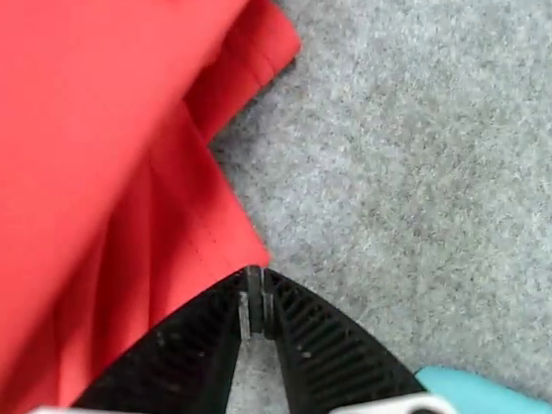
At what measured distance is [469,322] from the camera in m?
0.160

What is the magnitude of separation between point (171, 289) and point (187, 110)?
0.179 ft

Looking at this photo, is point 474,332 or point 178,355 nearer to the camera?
point 178,355

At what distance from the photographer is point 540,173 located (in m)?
0.164

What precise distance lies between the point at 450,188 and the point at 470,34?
0.054 metres

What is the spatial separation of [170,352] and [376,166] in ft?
0.296

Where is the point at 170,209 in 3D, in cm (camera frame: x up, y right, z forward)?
(-0.1, -3.2, 13.8)

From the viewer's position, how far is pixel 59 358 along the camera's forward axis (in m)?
0.137

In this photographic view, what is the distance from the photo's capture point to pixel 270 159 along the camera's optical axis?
145 millimetres

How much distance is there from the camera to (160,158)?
0.137 m

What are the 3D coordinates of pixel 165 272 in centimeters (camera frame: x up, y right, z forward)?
(-2.0, -3.4, 13.8)

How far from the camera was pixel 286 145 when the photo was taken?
145mm

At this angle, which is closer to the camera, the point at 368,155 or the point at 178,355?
the point at 178,355

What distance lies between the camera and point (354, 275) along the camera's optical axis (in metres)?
0.151

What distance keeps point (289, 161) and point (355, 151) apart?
2.3cm

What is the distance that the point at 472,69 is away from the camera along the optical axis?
6.20 inches

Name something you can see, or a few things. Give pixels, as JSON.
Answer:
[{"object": "red shirt", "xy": [84, 123]}]

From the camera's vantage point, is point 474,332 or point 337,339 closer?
point 337,339
